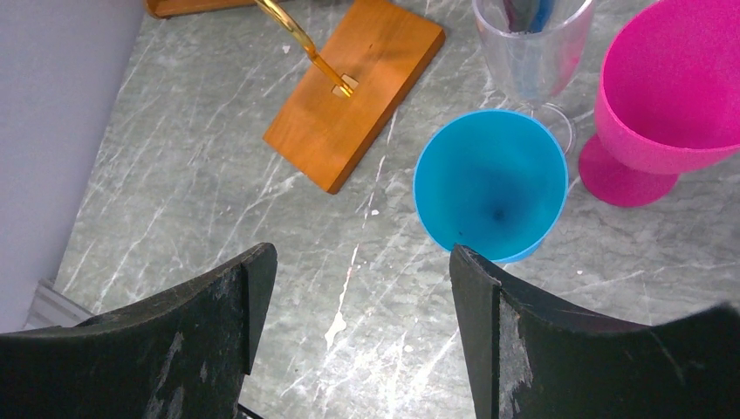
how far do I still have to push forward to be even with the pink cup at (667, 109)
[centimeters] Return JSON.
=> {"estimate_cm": 12.8}
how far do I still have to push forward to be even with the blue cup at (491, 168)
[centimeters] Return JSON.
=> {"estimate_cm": 10.9}
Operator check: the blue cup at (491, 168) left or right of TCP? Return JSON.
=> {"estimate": "right"}
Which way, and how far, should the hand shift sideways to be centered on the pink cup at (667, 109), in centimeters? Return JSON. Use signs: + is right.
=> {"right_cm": 19.7}
